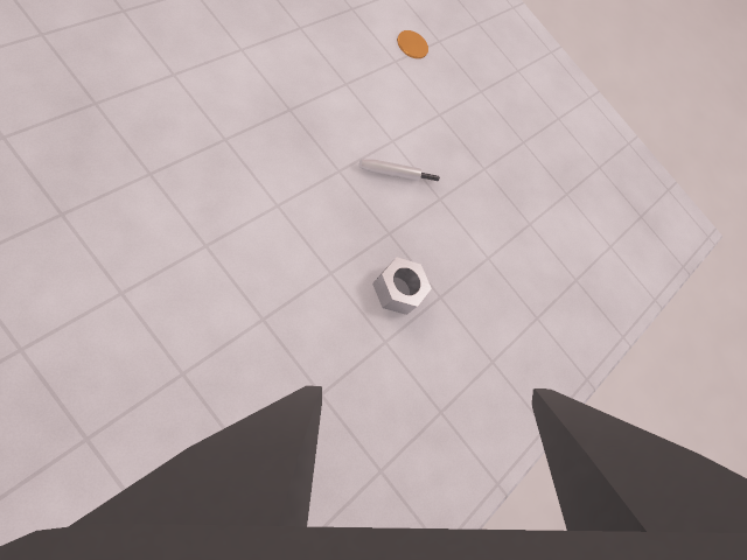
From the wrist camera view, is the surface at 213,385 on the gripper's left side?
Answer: Yep
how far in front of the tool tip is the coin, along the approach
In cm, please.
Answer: 34.1 cm
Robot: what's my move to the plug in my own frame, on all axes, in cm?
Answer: 0.2 cm left, 0.4 cm up, 25.5 cm forward
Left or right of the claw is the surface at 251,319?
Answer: Left
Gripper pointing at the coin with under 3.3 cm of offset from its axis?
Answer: Nope
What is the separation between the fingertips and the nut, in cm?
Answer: 21.5 cm
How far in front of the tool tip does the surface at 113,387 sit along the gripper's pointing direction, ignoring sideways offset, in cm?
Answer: 12.0 cm
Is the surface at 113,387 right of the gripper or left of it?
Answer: Left
